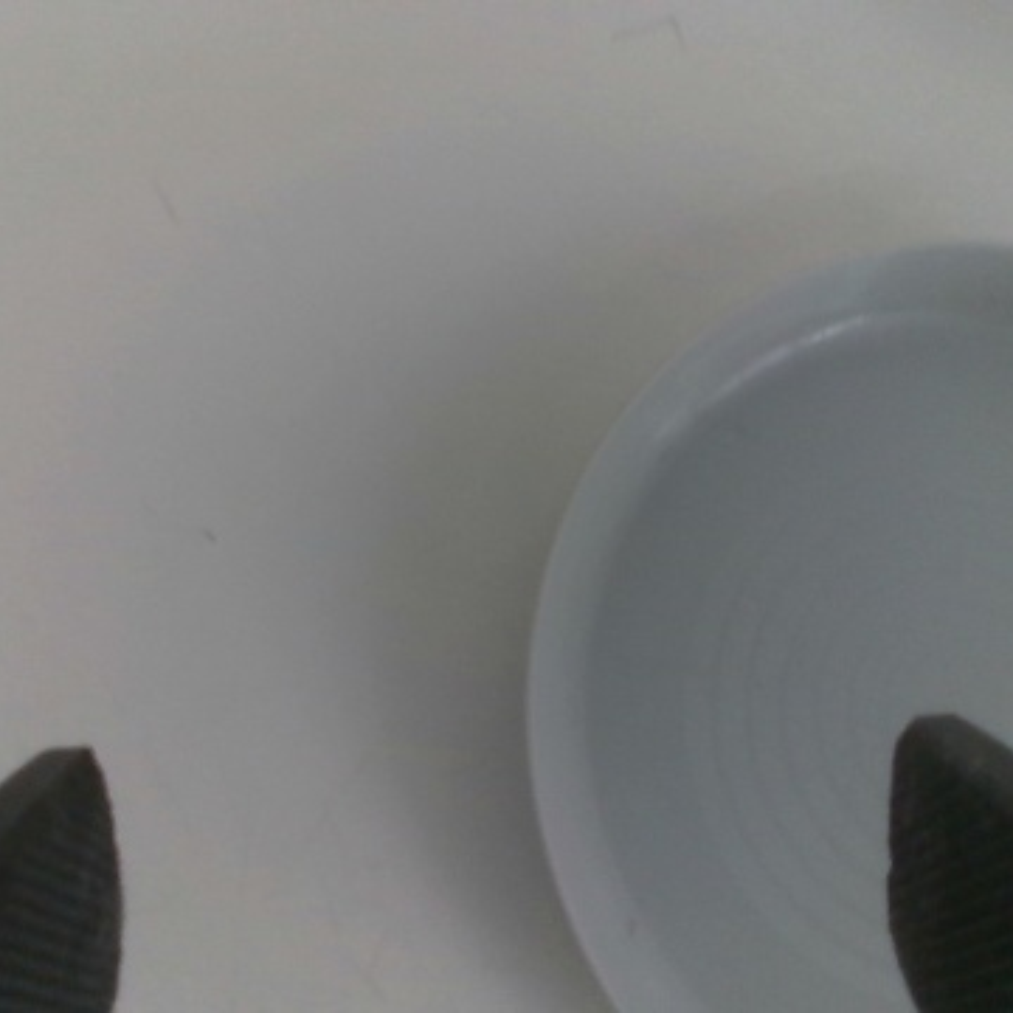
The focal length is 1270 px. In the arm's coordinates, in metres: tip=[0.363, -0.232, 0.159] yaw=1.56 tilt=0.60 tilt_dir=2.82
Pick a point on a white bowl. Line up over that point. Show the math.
White bowl: pixel (963, 496)
Where the gripper would land: (368, 808)
Error right in the image ≈ 0.119 m
Error up in the image ≈ 0.058 m
Image right, in the arm's axes = (cos(yaw), sin(yaw)) = (cos(1.56), sin(1.56)) = (0.011, 1.000)
Image up, in the arm's axes = (-sin(yaw), cos(yaw)) = (-1.000, 0.011)
Move = error right * image right + error up * image up = 0.119 * (0.011, 1.000) + 0.058 * (-1.000, 0.011) = (-0.057, 0.120) m
Goal = tip + move = (0.363, -0.232) + (-0.057, 0.120) = (0.306, -0.112) m
Distance to move = sqrt((-0.057)^2 + 0.120^2) = 0.133 m
Lined up before moving (within 0.02 m)? 0.133 >= 0.02, so no
